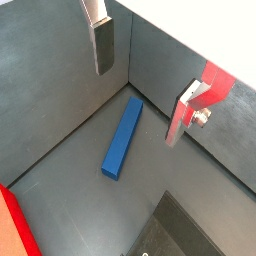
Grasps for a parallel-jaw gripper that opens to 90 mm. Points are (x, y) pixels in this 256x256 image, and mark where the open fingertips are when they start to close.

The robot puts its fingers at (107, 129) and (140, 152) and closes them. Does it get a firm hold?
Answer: Yes

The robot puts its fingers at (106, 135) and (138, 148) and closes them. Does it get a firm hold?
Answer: Yes

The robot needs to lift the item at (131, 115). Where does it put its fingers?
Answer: [[113, 131], [136, 141]]

